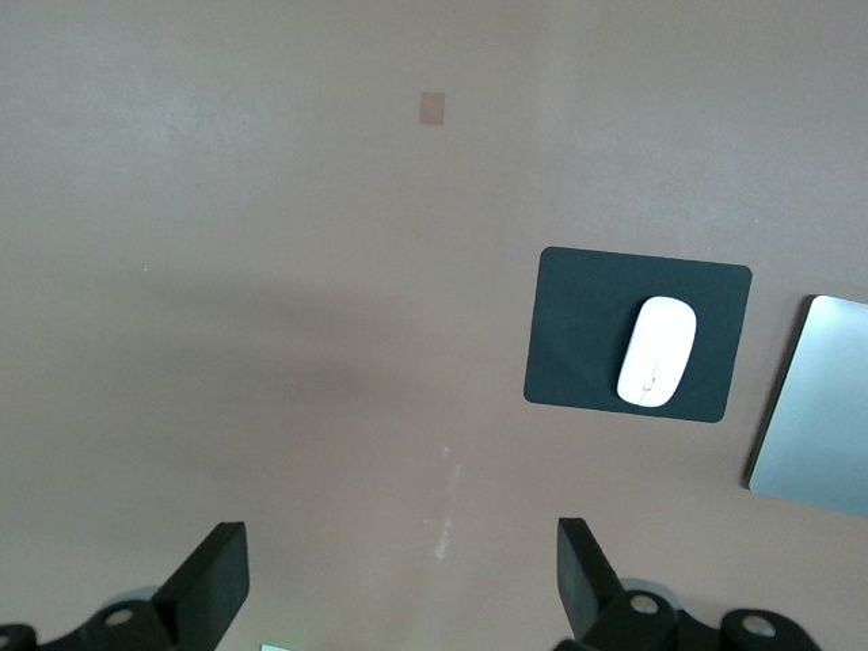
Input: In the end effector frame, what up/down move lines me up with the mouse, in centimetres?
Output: Up 3.2 centimeters
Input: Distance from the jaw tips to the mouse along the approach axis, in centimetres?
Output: 34.6 centimeters
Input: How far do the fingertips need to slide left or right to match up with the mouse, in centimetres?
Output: Right 22.9 centimeters
